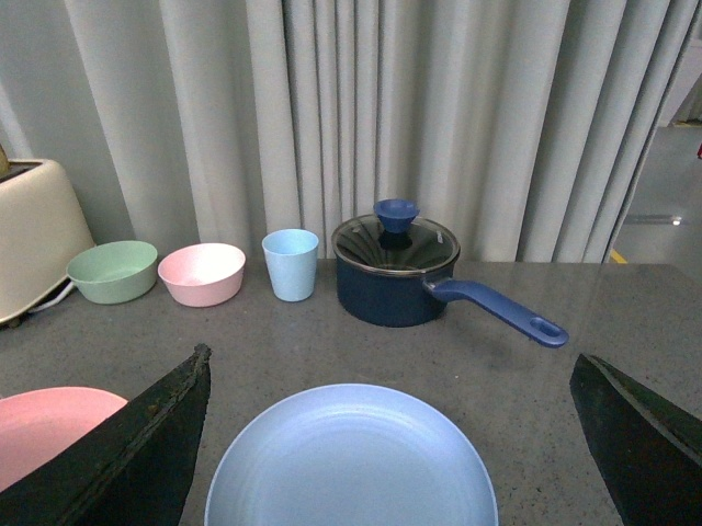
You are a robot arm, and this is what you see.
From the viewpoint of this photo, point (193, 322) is 56.5 centimeters away.
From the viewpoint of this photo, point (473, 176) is 68.1 centimeters away.
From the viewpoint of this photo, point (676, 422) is 7.4 centimeters away.
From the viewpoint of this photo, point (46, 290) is 59.0 centimeters away.
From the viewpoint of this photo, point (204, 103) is 58.0 centimeters away.
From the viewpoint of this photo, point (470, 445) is 36.9 centimeters away.
